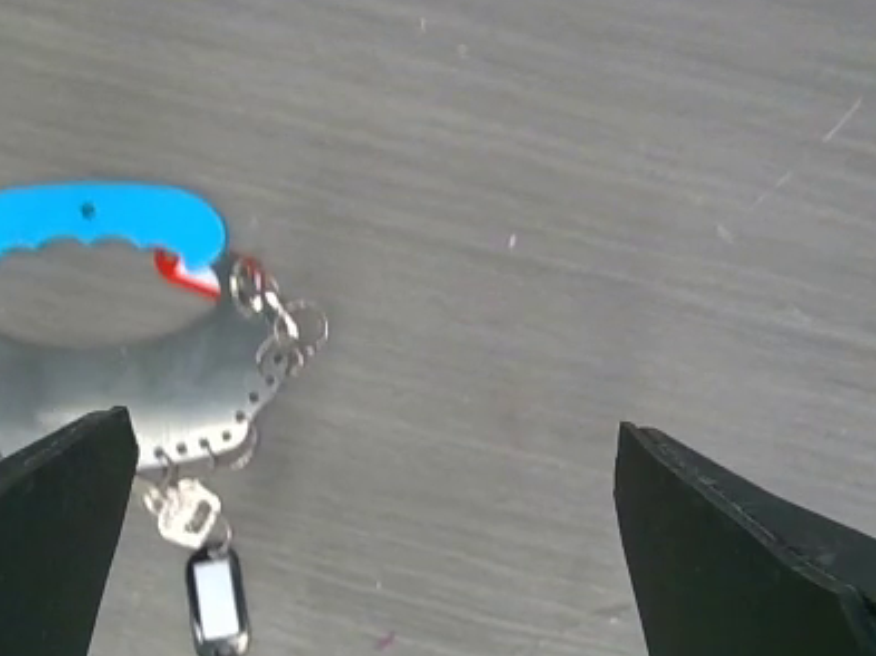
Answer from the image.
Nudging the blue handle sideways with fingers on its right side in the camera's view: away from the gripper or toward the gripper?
away from the gripper
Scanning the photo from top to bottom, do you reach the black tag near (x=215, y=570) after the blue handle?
yes
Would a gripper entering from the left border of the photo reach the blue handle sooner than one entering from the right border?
yes
